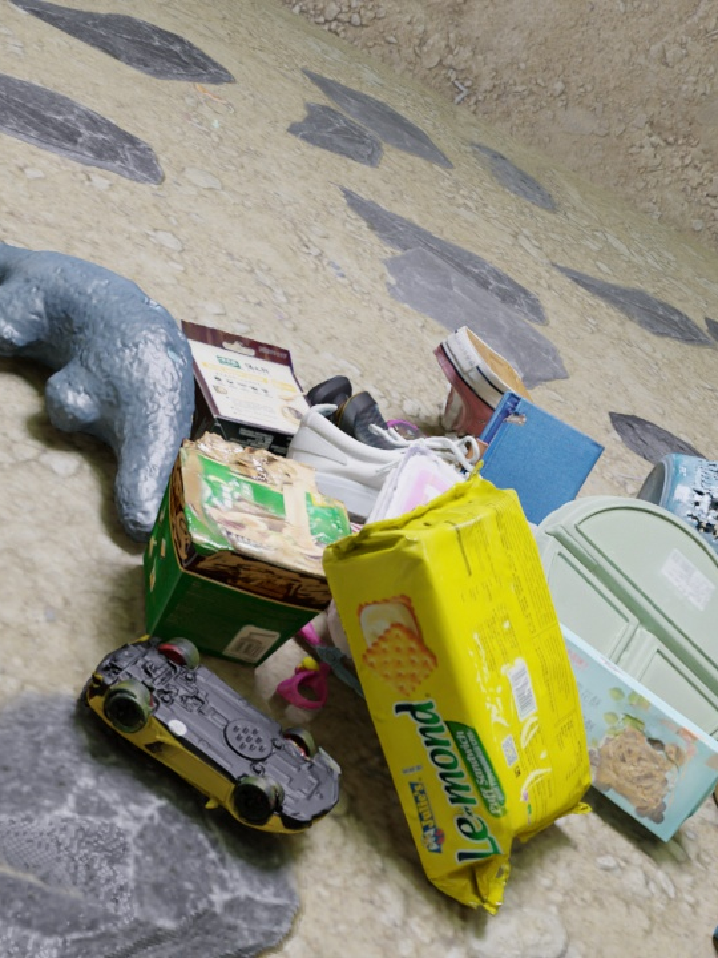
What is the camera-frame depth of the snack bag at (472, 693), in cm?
75.1
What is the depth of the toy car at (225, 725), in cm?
68.0
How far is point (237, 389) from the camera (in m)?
0.984
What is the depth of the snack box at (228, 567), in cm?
77.1
